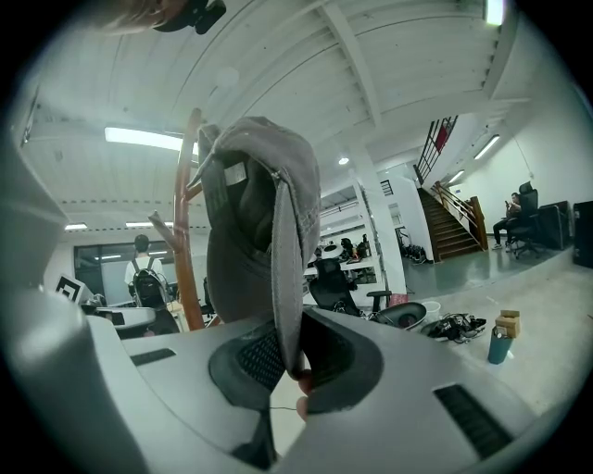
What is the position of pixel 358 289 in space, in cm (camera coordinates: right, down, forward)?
(79.9, 66.6, 173.5)

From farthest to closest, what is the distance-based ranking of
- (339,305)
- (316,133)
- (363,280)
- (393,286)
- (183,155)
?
(363,280) > (316,133) > (393,286) > (339,305) > (183,155)

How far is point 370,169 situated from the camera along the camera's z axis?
159.0 cm

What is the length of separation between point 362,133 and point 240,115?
163.4 cm

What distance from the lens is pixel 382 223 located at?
60.91 inches

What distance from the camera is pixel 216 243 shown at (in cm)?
13.8

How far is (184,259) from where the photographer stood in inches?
8.51

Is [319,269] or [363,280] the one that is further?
[363,280]

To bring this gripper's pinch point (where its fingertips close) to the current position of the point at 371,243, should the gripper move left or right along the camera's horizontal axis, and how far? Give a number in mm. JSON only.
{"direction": "right", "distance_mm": 715}

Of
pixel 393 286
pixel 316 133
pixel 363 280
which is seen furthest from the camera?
pixel 363 280

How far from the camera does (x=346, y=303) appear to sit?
1248 millimetres

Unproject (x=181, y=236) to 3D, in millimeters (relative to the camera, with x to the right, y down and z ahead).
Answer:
(-220, -6, 217)

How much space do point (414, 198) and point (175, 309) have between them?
19.922 feet

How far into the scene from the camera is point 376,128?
58.37 inches

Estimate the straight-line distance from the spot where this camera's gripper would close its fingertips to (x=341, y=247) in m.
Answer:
1.864

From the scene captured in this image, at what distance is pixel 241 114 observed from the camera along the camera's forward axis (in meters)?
1.194

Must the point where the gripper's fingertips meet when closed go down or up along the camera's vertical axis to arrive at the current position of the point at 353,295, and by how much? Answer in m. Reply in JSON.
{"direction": "down", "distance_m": 0.632}

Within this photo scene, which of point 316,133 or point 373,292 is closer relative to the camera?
point 373,292

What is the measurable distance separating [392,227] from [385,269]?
0.529 meters

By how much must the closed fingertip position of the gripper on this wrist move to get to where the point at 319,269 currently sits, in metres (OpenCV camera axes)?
(0.188, 0.212, 1.097)

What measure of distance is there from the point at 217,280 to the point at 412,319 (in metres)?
1.504

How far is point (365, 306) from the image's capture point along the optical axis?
1269mm

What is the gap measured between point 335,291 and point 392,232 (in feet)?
3.237

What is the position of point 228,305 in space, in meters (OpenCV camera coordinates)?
(-0.075, 0.070, 0.132)

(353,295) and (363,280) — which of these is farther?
(363,280)

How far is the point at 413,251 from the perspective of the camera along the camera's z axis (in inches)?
133.95

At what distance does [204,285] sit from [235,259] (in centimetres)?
375.8
